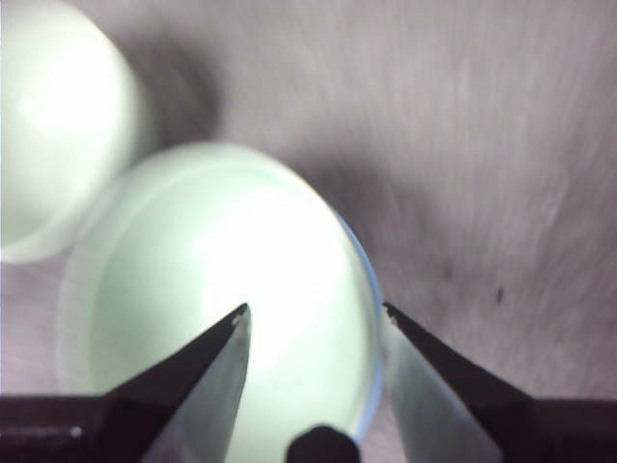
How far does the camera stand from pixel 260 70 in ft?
0.880

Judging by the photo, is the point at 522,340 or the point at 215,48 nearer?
the point at 522,340

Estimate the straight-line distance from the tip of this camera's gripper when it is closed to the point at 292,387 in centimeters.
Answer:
8.3

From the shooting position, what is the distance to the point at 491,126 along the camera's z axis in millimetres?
219

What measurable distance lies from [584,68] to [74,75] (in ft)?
0.937

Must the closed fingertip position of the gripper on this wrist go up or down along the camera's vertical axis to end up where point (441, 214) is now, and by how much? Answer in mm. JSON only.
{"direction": "up", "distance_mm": 37}

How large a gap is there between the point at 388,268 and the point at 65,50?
22.7 centimetres

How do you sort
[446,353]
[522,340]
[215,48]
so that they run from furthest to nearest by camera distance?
[215,48] → [522,340] → [446,353]

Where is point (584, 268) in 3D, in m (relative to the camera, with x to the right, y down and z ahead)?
(0.120, 0.017, 0.195)

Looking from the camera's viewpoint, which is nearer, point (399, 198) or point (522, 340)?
point (522, 340)

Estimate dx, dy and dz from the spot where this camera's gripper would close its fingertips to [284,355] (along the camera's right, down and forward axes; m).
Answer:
(-0.016, 0.029, 0.079)

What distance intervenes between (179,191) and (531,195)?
16.6 cm

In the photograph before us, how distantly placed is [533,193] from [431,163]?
0.050 metres

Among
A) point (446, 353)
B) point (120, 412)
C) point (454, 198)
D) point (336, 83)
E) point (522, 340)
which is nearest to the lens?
point (120, 412)

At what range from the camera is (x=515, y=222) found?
0.679ft

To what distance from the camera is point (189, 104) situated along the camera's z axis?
0.917 feet

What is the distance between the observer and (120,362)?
0.195m

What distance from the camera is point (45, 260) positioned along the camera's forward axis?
28.6 cm

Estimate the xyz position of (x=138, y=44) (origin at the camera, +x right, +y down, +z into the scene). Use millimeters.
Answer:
(-122, -128, 301)

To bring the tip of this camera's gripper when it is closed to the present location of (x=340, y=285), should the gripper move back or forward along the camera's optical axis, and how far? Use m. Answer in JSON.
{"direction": "forward", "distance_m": 0.071}

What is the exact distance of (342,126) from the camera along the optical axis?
9.65 inches

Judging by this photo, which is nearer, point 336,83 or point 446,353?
point 446,353

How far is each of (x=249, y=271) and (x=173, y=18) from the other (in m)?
0.193

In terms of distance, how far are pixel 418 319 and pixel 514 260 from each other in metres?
0.052

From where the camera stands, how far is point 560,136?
0.685ft

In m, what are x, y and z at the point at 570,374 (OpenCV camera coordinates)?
(0.110, 0.063, 0.189)

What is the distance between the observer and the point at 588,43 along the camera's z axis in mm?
213
